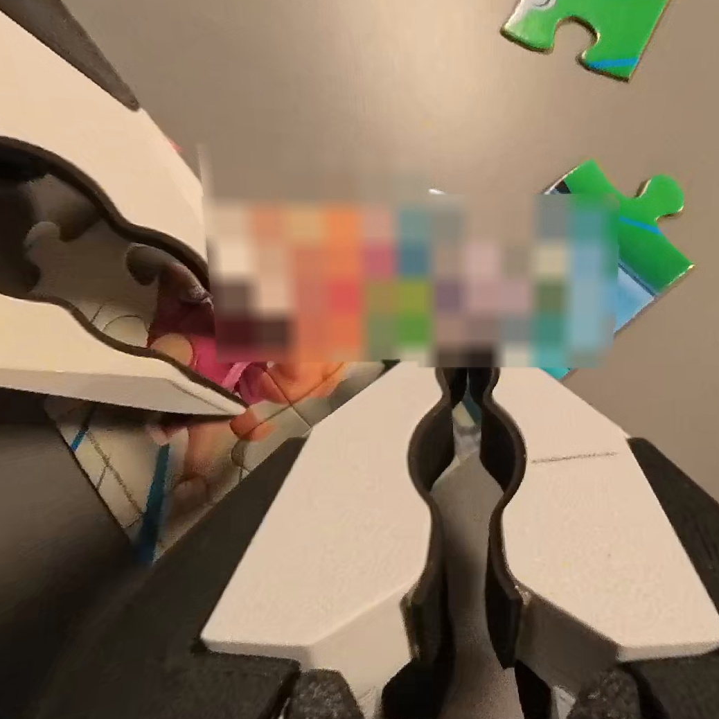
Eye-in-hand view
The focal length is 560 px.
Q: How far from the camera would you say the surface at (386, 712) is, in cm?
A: 14.3 cm.
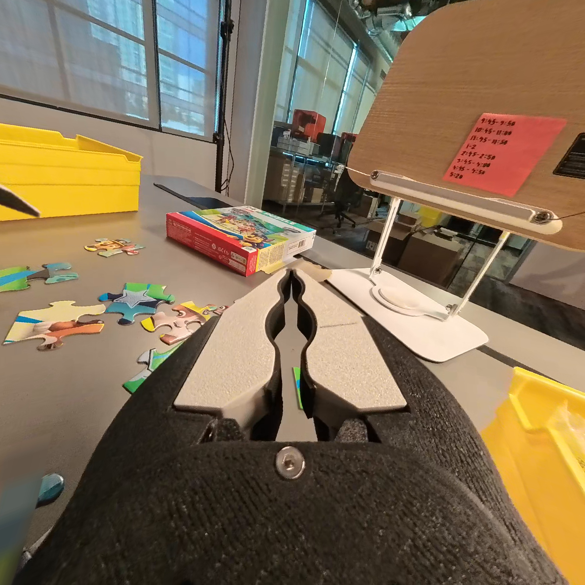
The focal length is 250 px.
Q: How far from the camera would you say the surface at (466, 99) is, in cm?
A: 29.6 cm.
